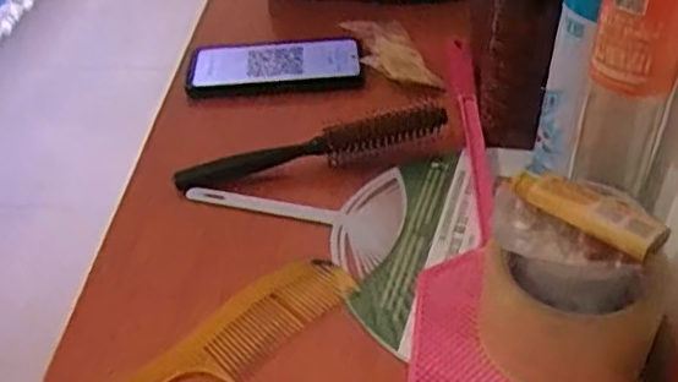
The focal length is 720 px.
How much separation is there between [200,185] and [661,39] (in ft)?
1.084

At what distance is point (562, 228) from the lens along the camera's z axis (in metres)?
0.380

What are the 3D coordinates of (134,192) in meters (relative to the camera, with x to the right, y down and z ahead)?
(-0.162, 0.001, 0.568)

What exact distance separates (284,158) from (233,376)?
20.7 cm

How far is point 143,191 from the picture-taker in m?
0.570

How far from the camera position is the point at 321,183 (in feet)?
1.897

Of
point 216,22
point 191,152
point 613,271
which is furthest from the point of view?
point 216,22

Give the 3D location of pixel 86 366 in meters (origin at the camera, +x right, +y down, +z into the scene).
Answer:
(-0.151, 0.105, 0.427)

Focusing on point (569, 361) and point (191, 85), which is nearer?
point (569, 361)

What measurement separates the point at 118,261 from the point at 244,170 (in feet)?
0.395

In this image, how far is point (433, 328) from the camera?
1.438ft

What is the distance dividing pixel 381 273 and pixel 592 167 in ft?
0.502

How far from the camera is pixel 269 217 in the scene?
1.785 ft

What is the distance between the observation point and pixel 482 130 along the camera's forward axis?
1.929 ft

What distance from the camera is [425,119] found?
0.567 metres

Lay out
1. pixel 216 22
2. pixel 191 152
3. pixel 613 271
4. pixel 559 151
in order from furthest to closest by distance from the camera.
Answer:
1. pixel 216 22
2. pixel 191 152
3. pixel 559 151
4. pixel 613 271

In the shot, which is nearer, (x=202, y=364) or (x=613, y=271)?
(x=613, y=271)

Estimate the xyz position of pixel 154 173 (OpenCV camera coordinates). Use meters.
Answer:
(-0.152, -0.015, 0.590)

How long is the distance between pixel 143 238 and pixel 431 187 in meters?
0.217

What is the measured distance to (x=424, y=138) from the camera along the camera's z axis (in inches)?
22.51

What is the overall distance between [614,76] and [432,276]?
0.552 ft

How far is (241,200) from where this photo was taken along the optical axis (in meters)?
0.549

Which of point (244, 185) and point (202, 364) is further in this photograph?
point (244, 185)
